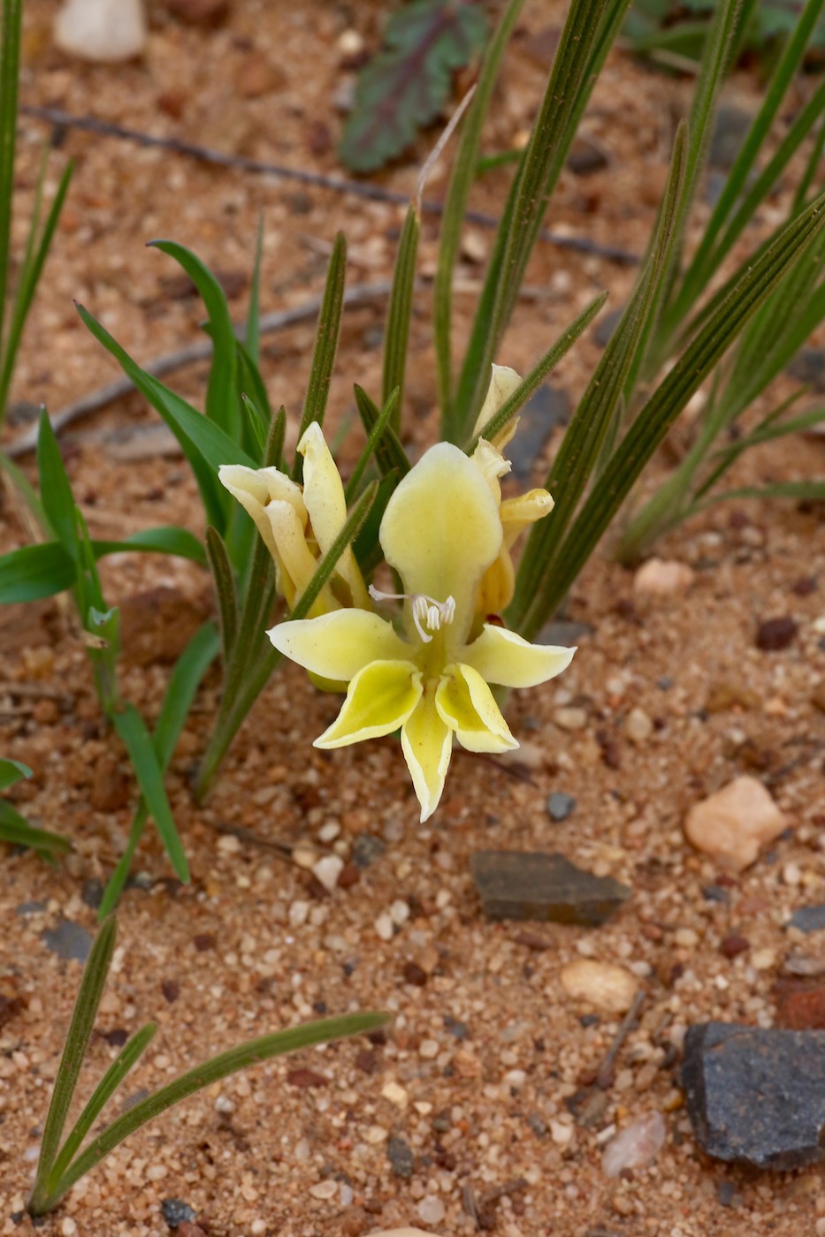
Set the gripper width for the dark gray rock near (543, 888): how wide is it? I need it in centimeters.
0.9cm
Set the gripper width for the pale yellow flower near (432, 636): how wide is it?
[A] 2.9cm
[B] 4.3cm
[B] 4.3cm
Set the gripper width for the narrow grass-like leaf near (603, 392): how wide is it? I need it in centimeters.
0.4cm
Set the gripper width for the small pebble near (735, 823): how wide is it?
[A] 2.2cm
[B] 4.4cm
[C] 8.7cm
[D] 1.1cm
[D] 1.1cm
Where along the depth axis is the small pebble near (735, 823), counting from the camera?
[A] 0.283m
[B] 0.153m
[A] 0.283m
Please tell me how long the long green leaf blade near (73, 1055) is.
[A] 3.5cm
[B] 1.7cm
[A] 3.5cm
